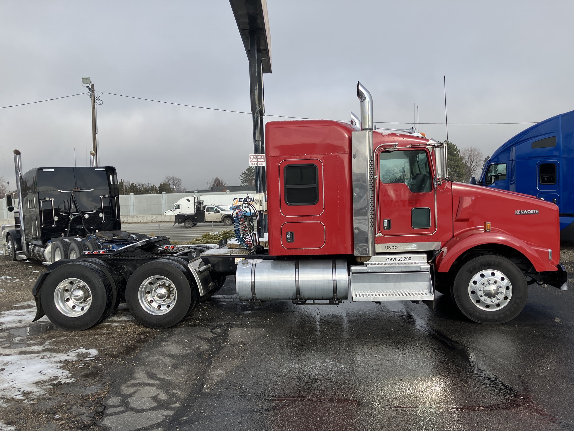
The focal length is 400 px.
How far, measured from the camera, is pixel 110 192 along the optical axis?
37.4 ft

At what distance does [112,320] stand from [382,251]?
14.3ft

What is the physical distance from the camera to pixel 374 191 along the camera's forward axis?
5512 millimetres

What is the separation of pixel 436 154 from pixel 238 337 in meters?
3.68

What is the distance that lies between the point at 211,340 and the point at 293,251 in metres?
1.64

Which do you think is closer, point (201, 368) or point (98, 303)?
point (201, 368)

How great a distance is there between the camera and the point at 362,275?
5539 mm

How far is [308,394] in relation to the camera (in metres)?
3.81

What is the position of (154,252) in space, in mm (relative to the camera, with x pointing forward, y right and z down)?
(7789, -2601, 731)

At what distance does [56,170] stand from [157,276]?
7.11 m

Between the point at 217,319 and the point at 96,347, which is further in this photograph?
the point at 217,319

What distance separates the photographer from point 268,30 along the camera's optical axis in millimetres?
10008

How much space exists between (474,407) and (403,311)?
2.89m

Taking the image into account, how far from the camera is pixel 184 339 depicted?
540cm

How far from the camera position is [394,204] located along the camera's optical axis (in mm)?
5582

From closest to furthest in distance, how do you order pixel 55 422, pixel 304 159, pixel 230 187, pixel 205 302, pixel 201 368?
1. pixel 55 422
2. pixel 201 368
3. pixel 304 159
4. pixel 205 302
5. pixel 230 187

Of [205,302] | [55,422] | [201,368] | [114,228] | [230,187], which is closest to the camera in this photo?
[55,422]

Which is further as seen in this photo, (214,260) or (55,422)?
(214,260)

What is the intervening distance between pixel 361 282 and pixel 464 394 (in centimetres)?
206

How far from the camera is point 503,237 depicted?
5387 mm

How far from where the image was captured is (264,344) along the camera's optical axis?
516 centimetres

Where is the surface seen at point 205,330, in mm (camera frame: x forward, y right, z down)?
(5766, -1181, 1670)

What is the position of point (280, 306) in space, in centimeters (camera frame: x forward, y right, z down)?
(688, -11, 158)
